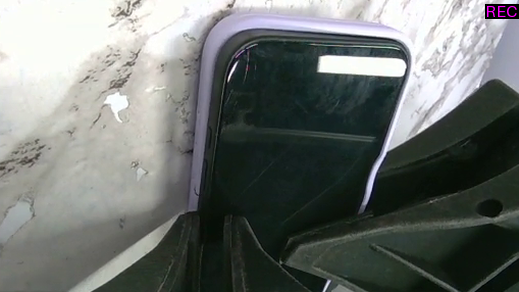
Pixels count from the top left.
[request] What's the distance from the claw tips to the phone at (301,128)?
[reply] ~0.047 m
